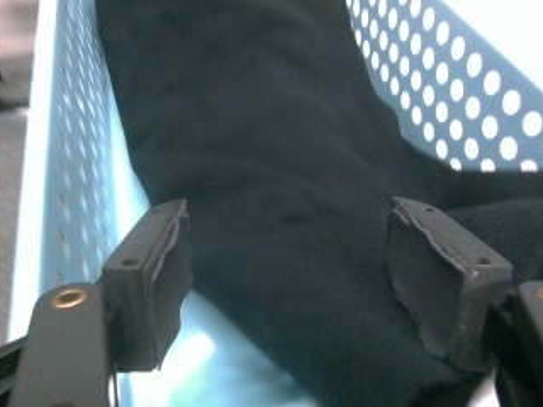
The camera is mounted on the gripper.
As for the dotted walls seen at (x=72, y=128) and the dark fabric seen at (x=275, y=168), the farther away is the dark fabric.
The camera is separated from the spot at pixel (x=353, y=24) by 290 mm.
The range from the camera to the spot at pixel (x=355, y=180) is 211 mm.
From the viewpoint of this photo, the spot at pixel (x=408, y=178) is 225 mm away.
